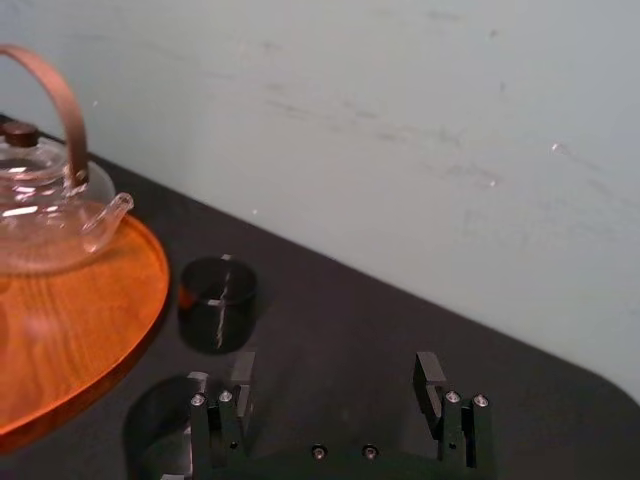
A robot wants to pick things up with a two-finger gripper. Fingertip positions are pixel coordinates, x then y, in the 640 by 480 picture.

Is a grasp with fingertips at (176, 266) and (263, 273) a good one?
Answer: No

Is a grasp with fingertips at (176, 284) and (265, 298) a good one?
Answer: Yes

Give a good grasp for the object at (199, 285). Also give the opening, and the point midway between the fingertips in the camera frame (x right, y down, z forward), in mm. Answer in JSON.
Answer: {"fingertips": [[166, 299], [265, 307]], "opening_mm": 84, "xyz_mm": [-91, 50, 342]}

